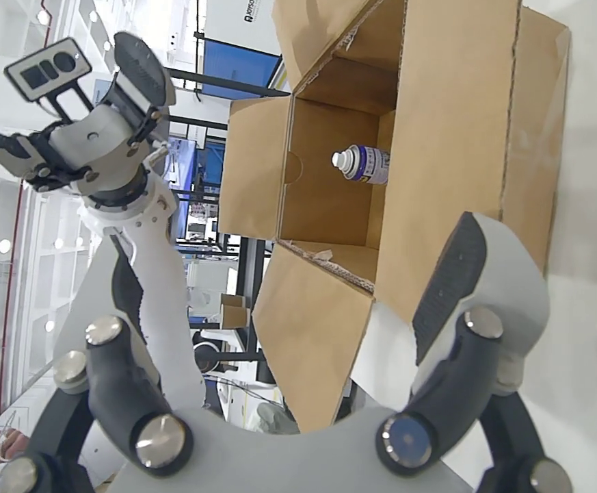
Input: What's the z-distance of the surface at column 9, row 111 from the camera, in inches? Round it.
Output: Its depth is about 122 in.
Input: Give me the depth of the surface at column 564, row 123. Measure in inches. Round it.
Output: About 10 in.
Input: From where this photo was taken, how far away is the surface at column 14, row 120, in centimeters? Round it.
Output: It's about 314 cm away.
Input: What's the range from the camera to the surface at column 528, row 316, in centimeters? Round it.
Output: Roughly 8 cm.
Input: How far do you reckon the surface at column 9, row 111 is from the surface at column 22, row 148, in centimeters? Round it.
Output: Around 418 cm, point to point.
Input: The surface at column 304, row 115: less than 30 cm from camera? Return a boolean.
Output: false
